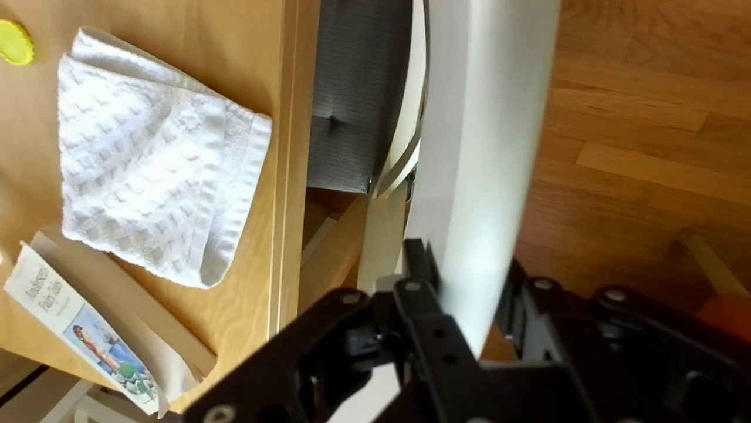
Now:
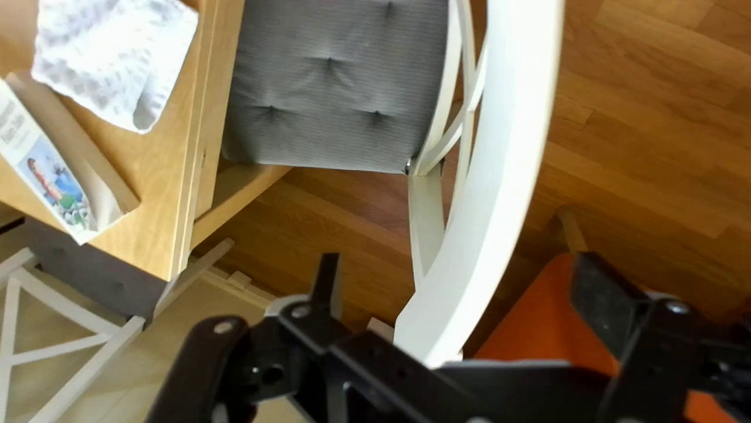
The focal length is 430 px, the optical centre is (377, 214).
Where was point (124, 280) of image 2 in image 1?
hidden
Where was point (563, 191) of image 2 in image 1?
[680, 212]
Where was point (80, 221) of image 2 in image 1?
[145, 391]
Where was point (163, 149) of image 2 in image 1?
[240, 294]
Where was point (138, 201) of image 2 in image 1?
[214, 357]
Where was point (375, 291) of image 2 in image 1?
hidden
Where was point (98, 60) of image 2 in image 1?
[145, 203]
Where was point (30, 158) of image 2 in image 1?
[76, 326]
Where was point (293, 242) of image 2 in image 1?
hidden
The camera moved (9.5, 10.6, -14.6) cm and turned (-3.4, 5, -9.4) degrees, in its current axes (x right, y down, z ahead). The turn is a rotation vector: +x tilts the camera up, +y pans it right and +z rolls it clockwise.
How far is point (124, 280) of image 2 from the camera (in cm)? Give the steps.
Match in image 1: hidden, so can't triangulate
Depth by eye ≈ 111.4 cm
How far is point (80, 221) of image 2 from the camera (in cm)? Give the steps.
Match in image 1: (145, 391)
Lens distortion: small
Without the rotation = (145, 391) rotated by (3.4, -5, 9.4) degrees = (74, 326)
Disparity in y = 326 - 221 = 105 px
Pixels from centre = 326 - 214 = 112 px
Depth = (focal length * move down - pixels from centre * move ahead) / disparity = (430 * 10.6 - 112 * (-14.6)) / 105 = (4558 - (-1635.2)) / 105 = 6193.2 / 105 = 59.0 cm
